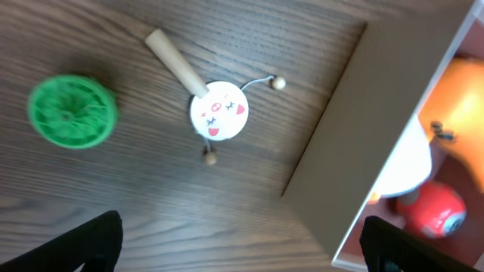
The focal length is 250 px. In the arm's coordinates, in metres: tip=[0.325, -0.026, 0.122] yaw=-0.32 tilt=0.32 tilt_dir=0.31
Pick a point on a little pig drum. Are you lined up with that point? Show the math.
Little pig drum: pixel (219, 111)
Spot straight below the gripper: (203, 136)
Gap right in the picture: about 0.013 m
Gap up in the picture: about 0.024 m
Picture right, in the arm's axes = (cos(yaw), sin(yaw)) = (cos(-0.32), sin(-0.32)) = (0.949, -0.315)
Picture up, in the arm's axes = (-sin(yaw), cos(yaw)) = (0.315, 0.949)
Move = gap right * picture right + gap up * picture up = 0.013 * (0.949, -0.315) + 0.024 * (0.315, 0.949) = (0.020, 0.019) m
New position = tip + move = (0.325, -0.026) + (0.020, 0.019) = (0.345, -0.007) m
Distance to move = sqrt(0.020^2 + 0.019^2) = 0.028 m
Lined up (within 0.02 m)? 0.028 >= 0.02, so no
